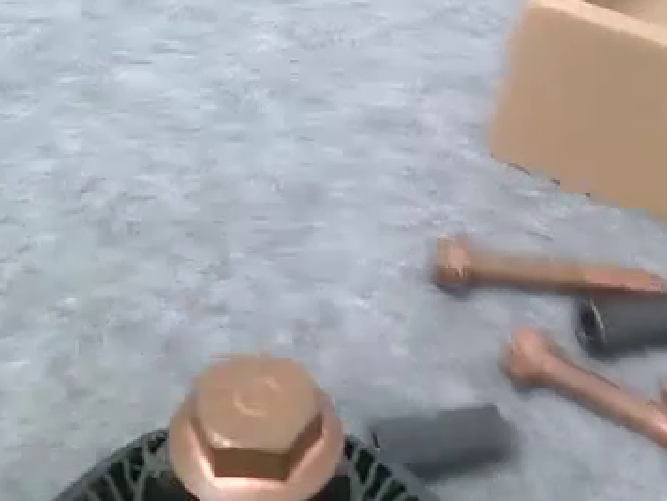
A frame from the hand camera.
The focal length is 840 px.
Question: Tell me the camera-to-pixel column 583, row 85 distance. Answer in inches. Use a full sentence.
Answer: Looking through the camera, pixel column 583, row 85 is about 10.8 inches away.

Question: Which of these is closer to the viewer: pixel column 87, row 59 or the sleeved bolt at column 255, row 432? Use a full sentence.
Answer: Of pixel column 87, row 59 and the sleeved bolt at column 255, row 432, the one in front from the camera's view is the sleeved bolt at column 255, row 432.

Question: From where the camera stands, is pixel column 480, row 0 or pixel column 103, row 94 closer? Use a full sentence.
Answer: Of pixel column 480, row 0 and pixel column 103, row 94, the shallower in depth is pixel column 103, row 94.

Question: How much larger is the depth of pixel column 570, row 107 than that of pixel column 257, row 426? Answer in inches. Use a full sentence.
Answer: From the viewpoint, pixel column 570, row 107 is farther than pixel column 257, row 426 by approximately 7.0 inches.

